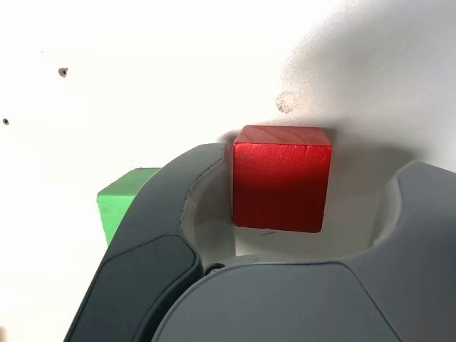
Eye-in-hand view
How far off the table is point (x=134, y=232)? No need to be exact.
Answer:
Approx. 3 inches.
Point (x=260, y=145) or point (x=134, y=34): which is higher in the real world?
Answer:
Point (x=260, y=145).
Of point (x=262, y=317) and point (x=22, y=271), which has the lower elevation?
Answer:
Point (x=22, y=271).
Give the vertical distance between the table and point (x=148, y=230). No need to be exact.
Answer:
Approx. 3 inches.
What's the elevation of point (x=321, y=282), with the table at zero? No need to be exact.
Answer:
Approx. 4 inches.
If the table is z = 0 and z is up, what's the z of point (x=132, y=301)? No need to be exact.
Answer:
Approx. 4 inches.
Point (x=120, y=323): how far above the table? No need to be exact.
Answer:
Approx. 4 inches.
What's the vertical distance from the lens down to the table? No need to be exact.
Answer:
Approx. 6 inches.
